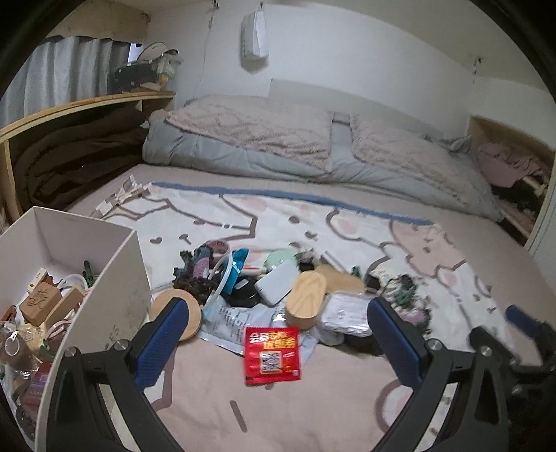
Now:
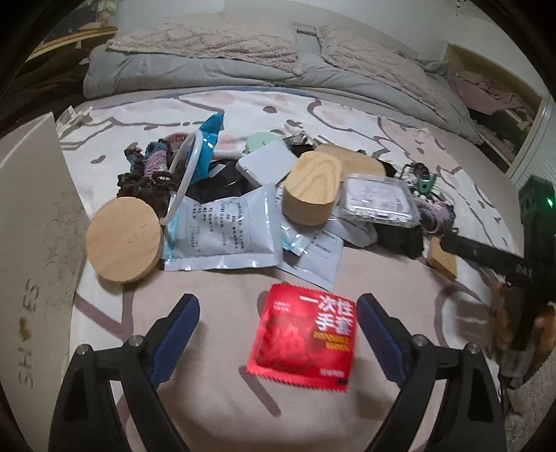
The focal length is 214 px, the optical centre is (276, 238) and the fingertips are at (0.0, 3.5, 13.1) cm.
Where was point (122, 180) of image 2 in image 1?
[177, 273]
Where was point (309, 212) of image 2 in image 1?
[299, 322]
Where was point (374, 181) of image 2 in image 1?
[354, 296]
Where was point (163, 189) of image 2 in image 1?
[204, 287]
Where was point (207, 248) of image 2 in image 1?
[221, 334]
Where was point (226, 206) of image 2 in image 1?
[241, 313]
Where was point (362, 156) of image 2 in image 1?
[349, 276]
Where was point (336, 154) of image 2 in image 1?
[328, 274]
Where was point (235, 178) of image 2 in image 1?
[253, 293]
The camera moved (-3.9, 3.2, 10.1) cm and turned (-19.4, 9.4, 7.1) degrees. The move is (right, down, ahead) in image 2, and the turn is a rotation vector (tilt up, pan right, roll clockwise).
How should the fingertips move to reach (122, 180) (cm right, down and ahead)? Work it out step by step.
In image 1: (177, 273)
Lens distortion: too large to triangulate
Depth ≈ 15.7 cm
Right of the camera ≈ -14.4 cm
Down from the camera ≈ -5.5 cm
Offset = (right, down, depth) - fingertips = (-14.4, -5.5, 15.7) - (0.0, 3.5, 13.1) = (-14.4, -9.0, 2.6) cm
If I closed now, would that point be between the fingertips? no
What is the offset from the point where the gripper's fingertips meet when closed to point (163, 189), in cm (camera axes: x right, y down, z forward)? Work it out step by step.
In image 1: (204, 287)
Lens distortion: too large to triangulate
Depth ≈ 16.0 cm
Right of the camera ≈ -9.5 cm
Down from the camera ≈ -4.2 cm
Offset = (right, down, depth) - fingertips = (-9.5, -4.2, 16.0) - (0.0, 3.5, 13.1) = (-9.5, -7.7, 2.9) cm
If I closed now, would that point be between the fingertips? no
